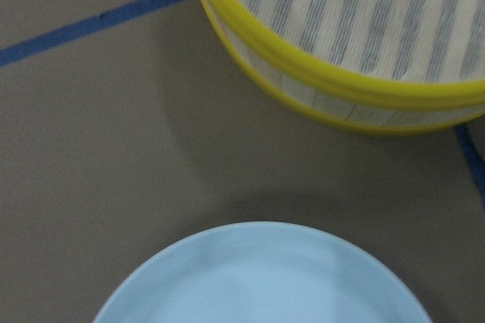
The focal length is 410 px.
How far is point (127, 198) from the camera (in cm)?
22.4
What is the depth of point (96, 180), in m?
0.225
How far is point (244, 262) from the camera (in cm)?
21.1
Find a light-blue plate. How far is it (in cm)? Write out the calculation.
Location: (199, 311)
Endpoints: (109, 299), (415, 299)
Size in the image = 415 − 109 = 306 px
Actual size ≈ 14.5 cm
Distance from the camera = focal length × actual size / size in the image = 410 × 14.5 / 306 = 19.4 cm
